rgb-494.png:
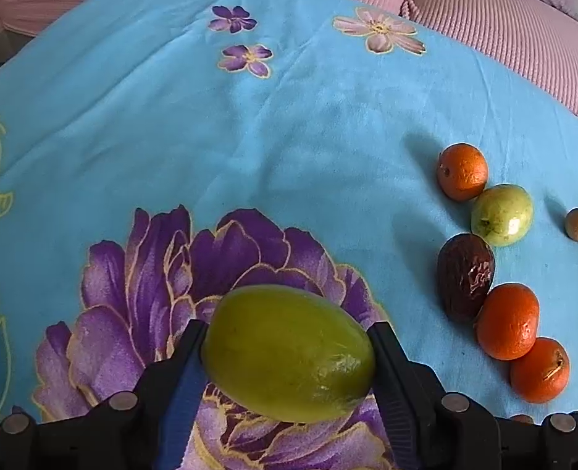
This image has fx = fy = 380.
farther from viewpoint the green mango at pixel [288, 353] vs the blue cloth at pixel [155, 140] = the blue cloth
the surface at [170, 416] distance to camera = 7.5 centimeters
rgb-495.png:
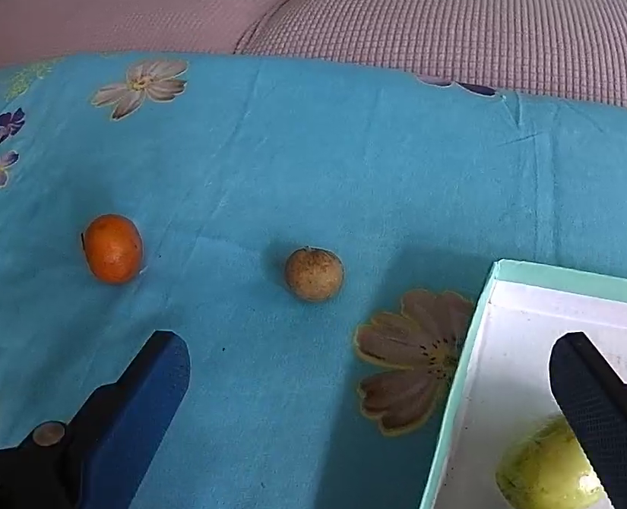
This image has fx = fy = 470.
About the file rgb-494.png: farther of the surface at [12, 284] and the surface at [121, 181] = the surface at [121, 181]
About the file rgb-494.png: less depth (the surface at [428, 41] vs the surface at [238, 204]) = the surface at [238, 204]
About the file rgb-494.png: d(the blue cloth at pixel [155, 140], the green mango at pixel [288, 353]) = 16.2 centimeters
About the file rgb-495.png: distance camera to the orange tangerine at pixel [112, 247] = 21.9 centimeters
